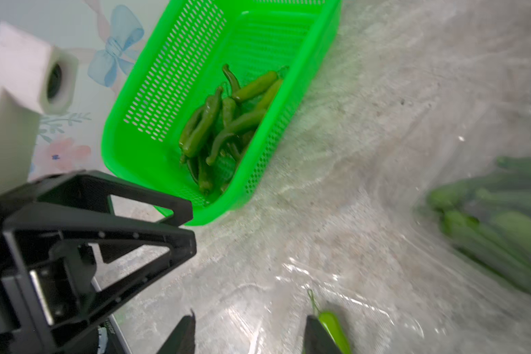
(1) From the fingertips, how far forward (along the gripper axis) is the green basket @ column 262, row 32?
Solution: ~40.4 cm
(2) How should I move, left or right, to get my gripper in line with the green basket @ column 262, row 32?
Solution: Right
(3) If I want the jaws centered on the green basket @ column 262, row 32 vertically in the wrist view, how far up or down do I go?
Solution: Up 14.7 cm
